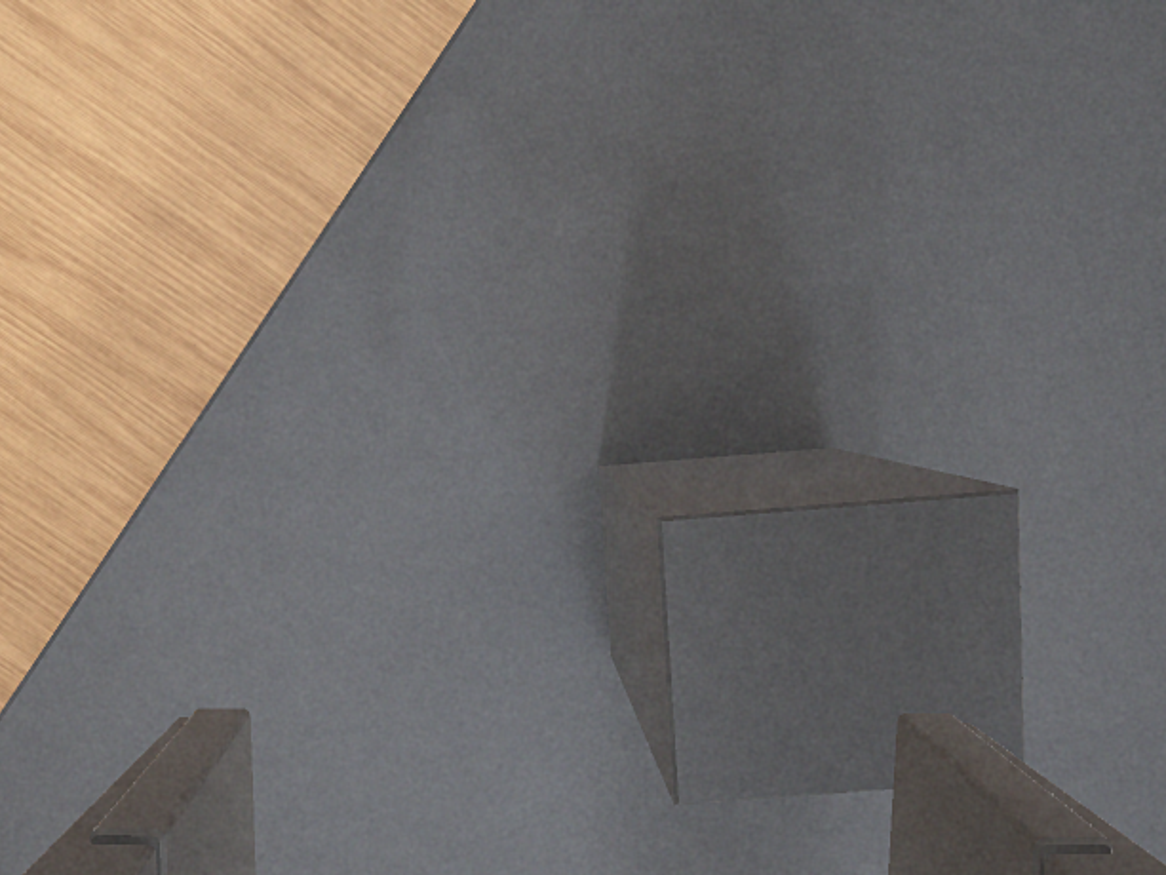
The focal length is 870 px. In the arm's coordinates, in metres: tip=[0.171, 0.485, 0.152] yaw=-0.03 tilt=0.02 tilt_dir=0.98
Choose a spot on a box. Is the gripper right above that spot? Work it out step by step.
Box: at (807, 615)
Spot straight below the gripper: (526, 565)
Offset right in the image: about 0.052 m
Offset up in the image: about 0.012 m, ignoring height (the point only appears below the landing spot because of the viewpoint)
Image right, in the arm's axes = (cos(yaw), sin(yaw)) = (cos(-0.03), sin(-0.03)) = (1.000, -0.030)
Image up, in the arm's axes = (-sin(yaw), cos(yaw)) = (0.030, 1.000)
Move = offset right * image right + offset up * image up = 0.052 * (1.000, -0.030) + 0.012 * (0.030, 1.000) = (0.052, 0.010) m
Goal = tip + move = (0.171, 0.485) + (0.052, 0.010) = (0.223, 0.495) m
Length of the move = sqrt(0.052^2 + 0.010^2) = 0.053 m
Lined up (within 0.02 m)? 0.053 >= 0.02, so no
